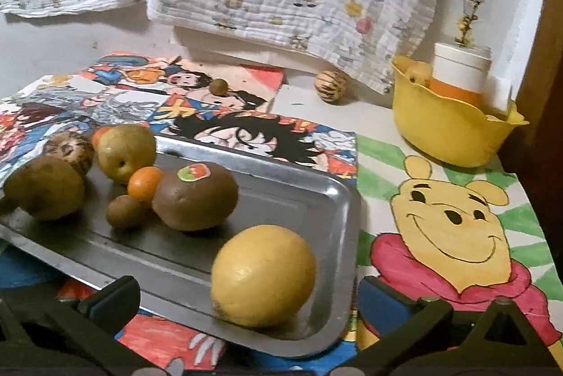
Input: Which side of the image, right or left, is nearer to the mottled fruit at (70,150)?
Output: left
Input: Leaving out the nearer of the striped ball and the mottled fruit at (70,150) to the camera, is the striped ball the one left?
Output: yes
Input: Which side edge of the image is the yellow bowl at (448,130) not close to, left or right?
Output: left
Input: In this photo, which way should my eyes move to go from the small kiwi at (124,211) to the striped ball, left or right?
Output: right
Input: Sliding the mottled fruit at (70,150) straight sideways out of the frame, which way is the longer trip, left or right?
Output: right
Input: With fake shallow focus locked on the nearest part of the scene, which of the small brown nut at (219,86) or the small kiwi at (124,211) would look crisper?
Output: the small kiwi
